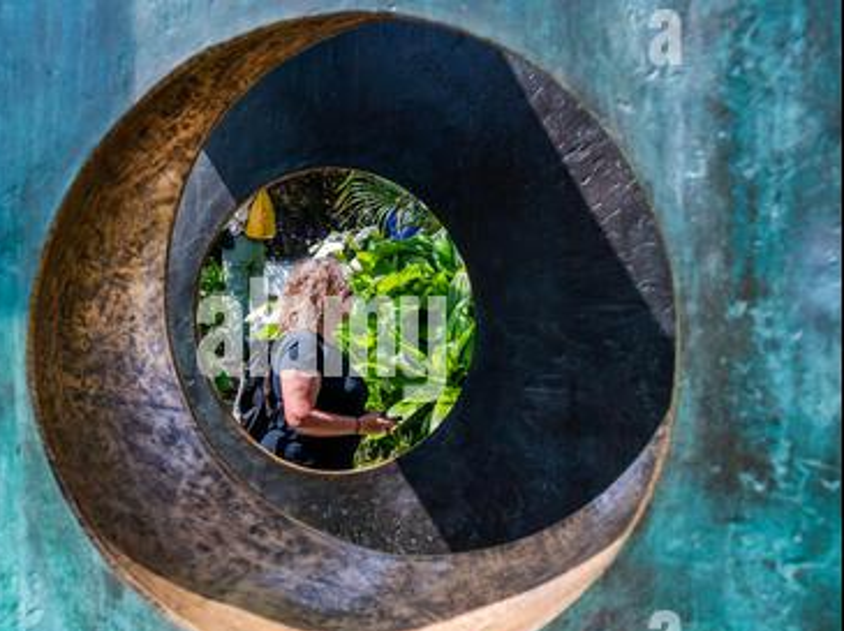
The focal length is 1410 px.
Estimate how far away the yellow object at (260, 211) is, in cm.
939.8
